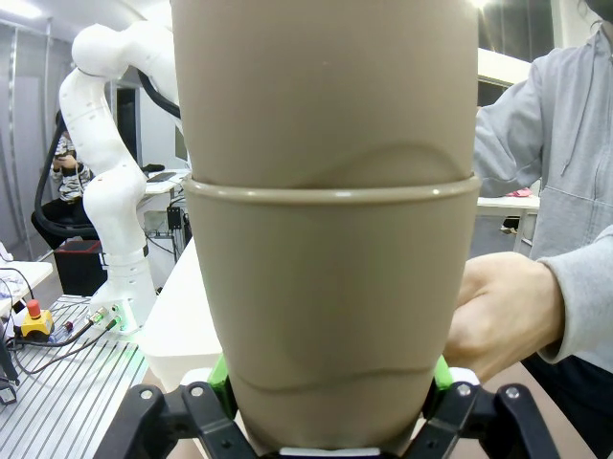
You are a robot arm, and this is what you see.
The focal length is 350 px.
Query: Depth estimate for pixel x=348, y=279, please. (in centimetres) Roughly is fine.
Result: 6
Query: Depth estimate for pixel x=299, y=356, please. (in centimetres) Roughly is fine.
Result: 7
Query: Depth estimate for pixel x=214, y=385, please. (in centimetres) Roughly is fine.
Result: 10
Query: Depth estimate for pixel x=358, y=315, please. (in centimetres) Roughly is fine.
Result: 7
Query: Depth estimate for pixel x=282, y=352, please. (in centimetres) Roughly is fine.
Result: 7
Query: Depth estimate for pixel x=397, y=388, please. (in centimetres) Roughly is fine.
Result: 8
